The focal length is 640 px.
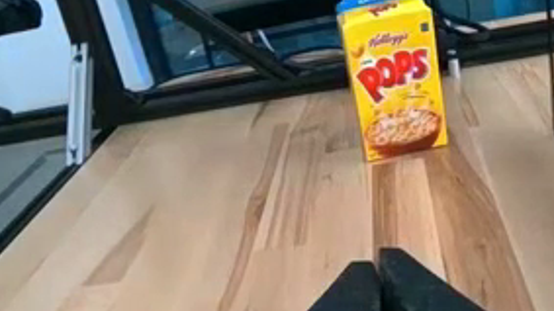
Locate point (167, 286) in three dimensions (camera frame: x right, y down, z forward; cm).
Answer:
(-7.6, 9.2, 44.9)

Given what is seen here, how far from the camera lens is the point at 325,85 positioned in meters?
0.77

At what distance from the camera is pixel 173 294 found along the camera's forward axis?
0.44m

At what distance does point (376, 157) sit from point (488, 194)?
0.12 meters

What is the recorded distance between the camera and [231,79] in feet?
2.72

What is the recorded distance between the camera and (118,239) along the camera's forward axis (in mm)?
533

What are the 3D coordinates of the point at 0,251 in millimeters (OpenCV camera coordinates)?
(-239, 84, 568)

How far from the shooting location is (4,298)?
489 mm

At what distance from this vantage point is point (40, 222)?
1.982 ft

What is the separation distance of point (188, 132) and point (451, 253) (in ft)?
1.34

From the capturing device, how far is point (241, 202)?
541 millimetres

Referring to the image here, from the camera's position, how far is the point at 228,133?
70.6cm

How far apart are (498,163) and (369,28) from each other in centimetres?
15.1

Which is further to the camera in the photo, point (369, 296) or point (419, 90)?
point (419, 90)

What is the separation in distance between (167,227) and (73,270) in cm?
7.9

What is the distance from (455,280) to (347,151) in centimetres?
22.8

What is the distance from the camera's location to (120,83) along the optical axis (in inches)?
31.62

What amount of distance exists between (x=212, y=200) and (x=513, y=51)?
1.320ft

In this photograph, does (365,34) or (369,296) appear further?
(365,34)

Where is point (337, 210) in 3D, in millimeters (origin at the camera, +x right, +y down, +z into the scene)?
(48, 43, 492)
